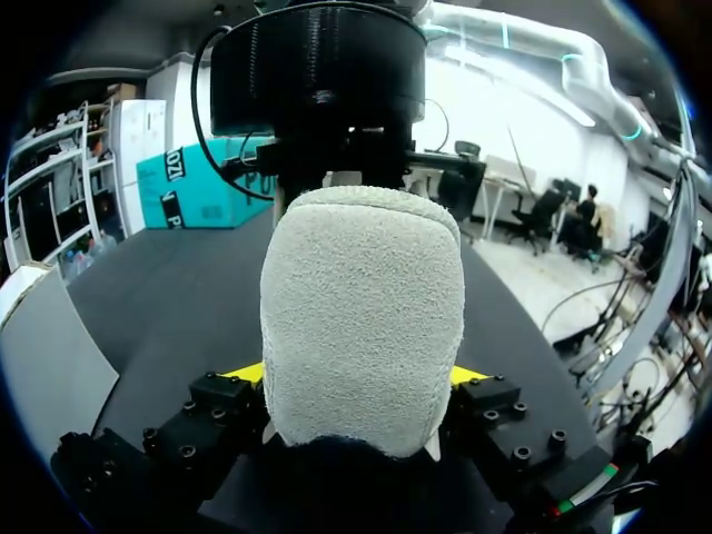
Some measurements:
Operator: Please tell me whether point (491, 126) or point (176, 403) is farther from the camera. Tell me briefly.
Robot: Point (491, 126) is further.
Operator: How far from point (491, 126) is point (303, 302)? Tell me briefly.
Robot: Best guess: 3804 mm.
Operator: Tell which is farther away: point (260, 343) or point (303, 302). Tell me briefly.
Robot: That's point (260, 343).
Operator: is point (335, 377) more distant from the lens than point (544, 250)
Yes or no?
Robot: No.
